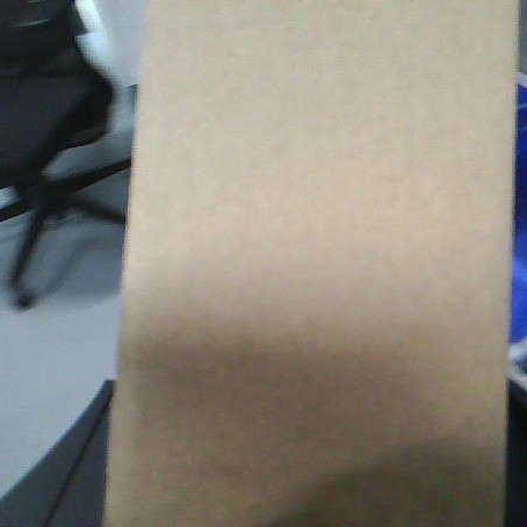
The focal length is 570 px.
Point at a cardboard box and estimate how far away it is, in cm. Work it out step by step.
Pixel: (316, 232)
Opposite edges: (123, 273), (509, 284)
Apparent size = √((509 − 123)² + (284 − 273)²) = 386 px
Real size ≈ 5.2 cm
Depth = focal length × real size ÷ apparent size = 570 × 5.2 ÷ 386 = 7.7 cm
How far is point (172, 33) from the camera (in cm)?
8.6
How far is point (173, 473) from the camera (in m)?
0.076
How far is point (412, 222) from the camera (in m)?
0.081
